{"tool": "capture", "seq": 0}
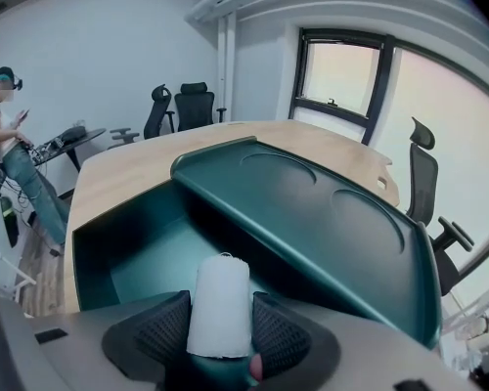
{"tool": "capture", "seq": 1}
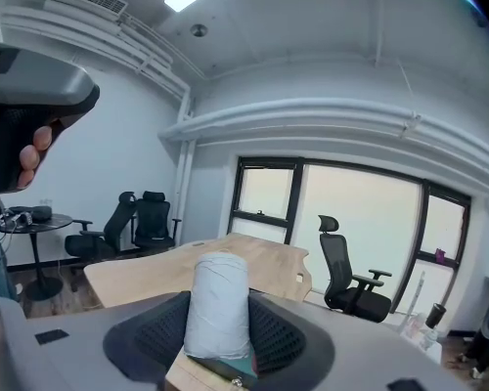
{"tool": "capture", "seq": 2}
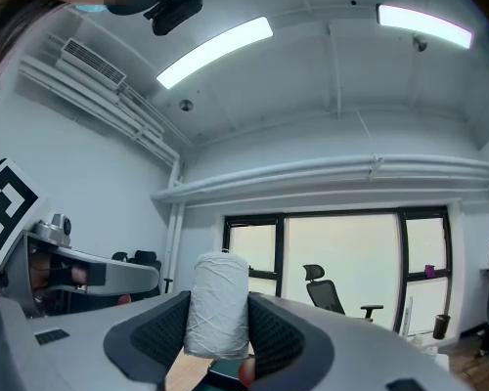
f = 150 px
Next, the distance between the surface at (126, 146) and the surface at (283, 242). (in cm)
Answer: 287.0
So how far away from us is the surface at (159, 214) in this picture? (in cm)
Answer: 235.6
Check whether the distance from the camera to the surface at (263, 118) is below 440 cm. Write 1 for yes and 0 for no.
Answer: 1
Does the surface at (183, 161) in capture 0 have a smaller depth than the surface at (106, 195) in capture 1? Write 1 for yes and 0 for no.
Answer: 1
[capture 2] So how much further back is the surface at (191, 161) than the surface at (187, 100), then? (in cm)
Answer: 109.4
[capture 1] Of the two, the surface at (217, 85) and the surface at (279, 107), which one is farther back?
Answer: surface at (217, 85)
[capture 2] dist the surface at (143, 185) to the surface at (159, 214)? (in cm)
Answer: 61.3
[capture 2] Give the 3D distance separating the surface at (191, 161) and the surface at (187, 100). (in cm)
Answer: 129.3
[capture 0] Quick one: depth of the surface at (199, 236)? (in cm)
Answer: 15.7
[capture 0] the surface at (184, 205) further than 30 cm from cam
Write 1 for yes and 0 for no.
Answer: 0
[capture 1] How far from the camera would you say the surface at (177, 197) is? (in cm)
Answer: 224.1
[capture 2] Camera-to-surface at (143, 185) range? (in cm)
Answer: 211.4
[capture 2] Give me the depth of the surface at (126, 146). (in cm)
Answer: 188.7
